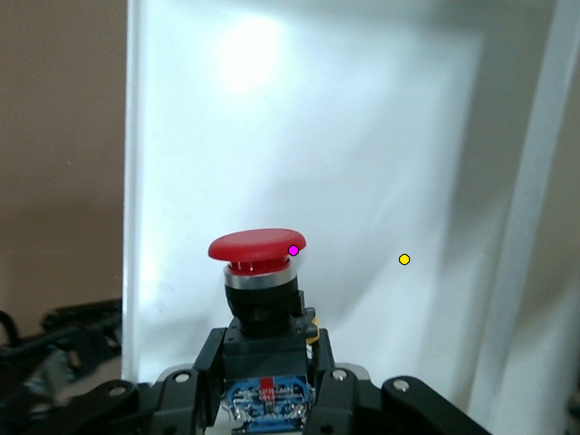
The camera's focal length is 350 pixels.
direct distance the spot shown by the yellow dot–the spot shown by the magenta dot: 4 inches
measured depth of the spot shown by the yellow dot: 8 inches
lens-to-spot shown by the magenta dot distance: 5 inches
